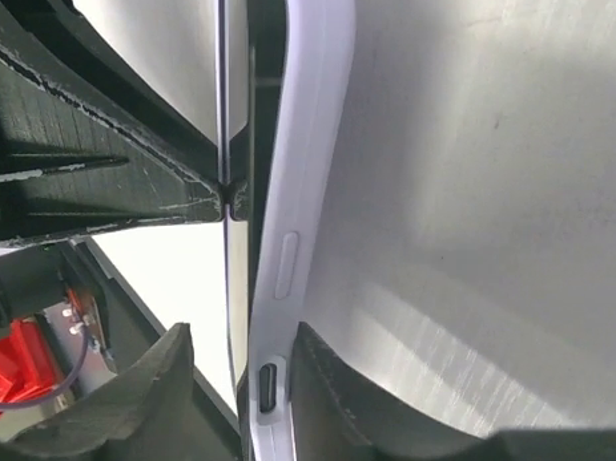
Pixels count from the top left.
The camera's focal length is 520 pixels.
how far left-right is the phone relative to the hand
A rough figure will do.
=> Right: 1 cm
